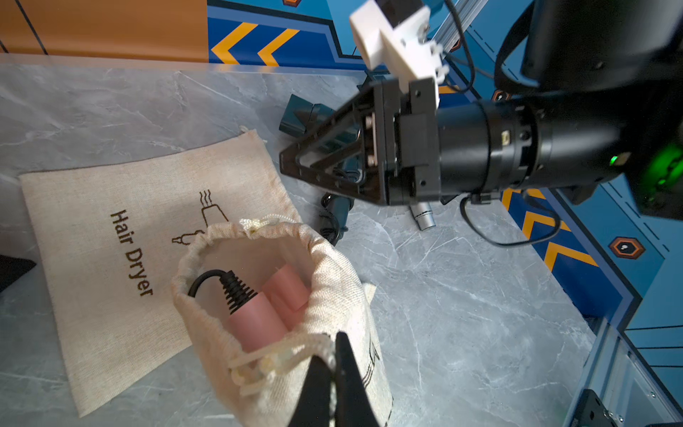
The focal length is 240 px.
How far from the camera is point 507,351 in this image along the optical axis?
386 mm

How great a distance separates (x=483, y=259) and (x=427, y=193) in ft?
1.358

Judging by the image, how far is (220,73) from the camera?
404 millimetres

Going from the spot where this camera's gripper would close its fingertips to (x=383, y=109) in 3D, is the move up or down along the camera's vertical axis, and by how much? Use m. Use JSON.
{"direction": "up", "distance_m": 0.102}

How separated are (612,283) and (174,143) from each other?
0.863 m

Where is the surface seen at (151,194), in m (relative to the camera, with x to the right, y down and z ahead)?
(-0.207, -0.016, 0.272)

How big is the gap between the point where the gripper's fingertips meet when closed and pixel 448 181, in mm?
117

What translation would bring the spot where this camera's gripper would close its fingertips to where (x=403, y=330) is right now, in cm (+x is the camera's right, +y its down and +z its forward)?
(9.6, 10.5, 23.5)

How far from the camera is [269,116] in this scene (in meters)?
0.404

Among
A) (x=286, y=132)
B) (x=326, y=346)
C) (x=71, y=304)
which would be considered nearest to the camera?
(x=326, y=346)

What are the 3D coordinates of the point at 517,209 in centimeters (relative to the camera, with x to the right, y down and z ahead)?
(48.1, 0.0, 62.5)

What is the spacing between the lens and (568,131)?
0.435 feet

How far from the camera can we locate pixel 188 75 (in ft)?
1.230

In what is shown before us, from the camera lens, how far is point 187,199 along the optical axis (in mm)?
288

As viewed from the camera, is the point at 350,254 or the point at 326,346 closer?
the point at 326,346

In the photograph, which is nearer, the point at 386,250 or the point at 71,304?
the point at 71,304

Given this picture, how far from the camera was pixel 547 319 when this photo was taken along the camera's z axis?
18.08 inches

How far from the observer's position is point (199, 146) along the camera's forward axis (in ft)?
1.081

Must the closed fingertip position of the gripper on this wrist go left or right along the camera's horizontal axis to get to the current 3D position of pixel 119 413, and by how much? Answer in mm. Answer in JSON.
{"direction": "left", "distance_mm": 176}

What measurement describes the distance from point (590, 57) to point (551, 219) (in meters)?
0.621

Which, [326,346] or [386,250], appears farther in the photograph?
[386,250]

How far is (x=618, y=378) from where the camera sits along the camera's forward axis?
1.521 feet

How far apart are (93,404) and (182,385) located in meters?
0.061

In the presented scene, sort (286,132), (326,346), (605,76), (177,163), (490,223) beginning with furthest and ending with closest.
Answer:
(490,223), (286,132), (177,163), (605,76), (326,346)

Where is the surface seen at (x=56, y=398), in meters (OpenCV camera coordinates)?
(-0.217, 0.138, 0.186)

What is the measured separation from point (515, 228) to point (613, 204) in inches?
6.73

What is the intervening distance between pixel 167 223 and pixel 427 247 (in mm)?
382
